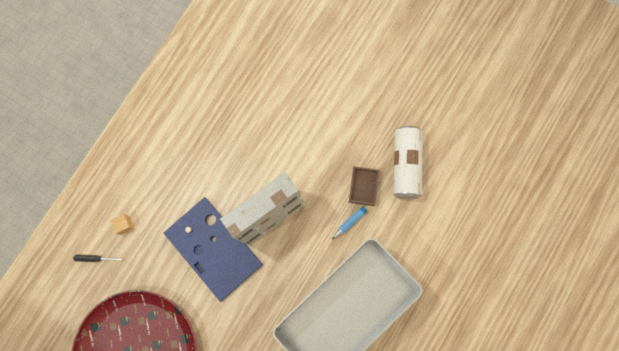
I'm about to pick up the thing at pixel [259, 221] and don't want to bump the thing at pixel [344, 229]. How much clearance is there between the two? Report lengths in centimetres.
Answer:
about 8 centimeters
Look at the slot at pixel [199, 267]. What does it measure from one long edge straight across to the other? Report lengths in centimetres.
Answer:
about 1 centimeter
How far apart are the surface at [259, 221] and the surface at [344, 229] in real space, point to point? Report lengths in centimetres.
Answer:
about 21 centimeters
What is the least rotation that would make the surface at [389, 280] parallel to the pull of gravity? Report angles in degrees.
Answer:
about 90°
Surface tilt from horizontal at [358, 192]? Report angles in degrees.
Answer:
about 0°
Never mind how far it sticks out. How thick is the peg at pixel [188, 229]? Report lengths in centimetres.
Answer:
about 1 centimeter
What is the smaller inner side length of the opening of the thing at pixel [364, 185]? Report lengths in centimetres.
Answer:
about 4 centimeters
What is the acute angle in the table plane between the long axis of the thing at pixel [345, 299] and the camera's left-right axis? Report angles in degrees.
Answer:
about 43°
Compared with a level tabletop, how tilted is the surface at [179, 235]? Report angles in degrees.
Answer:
about 0°
